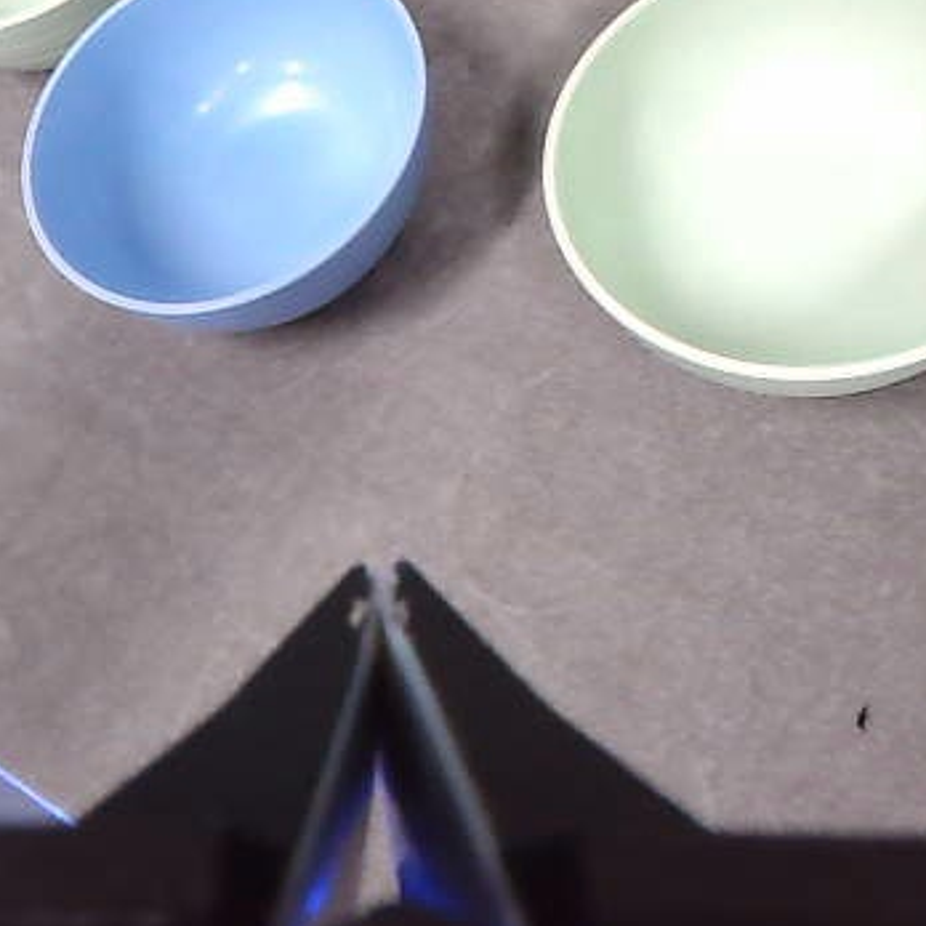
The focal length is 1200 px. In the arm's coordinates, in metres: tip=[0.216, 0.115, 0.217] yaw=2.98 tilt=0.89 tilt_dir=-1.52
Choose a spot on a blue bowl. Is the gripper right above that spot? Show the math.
Blue bowl: pixel (222, 147)
Going straight down, the gripper lands at: (572, 840)
Error right in the picture ~ -0.109 m
Error up in the picture ~ 0.234 m
Picture right, in the arm's axes = (cos(yaw), sin(yaw)) = (cos(2.98), sin(2.98)) = (-0.987, 0.161)
Picture up, in the arm's axes = (-sin(yaw), cos(yaw)) = (-0.161, -0.987)
Move = error right * picture right + error up * picture up = -0.109 * (-0.987, 0.161) + 0.234 * (-0.161, -0.987) = (0.070, -0.249) m
New position = tip + move = (0.216, 0.115) + (0.070, -0.249) = (0.286, -0.134) m
Distance to move = sqrt(0.070**2 + (-0.249)**2) = 0.259 m
Lined up (within 0.02 m)? 0.259 >= 0.02, so no
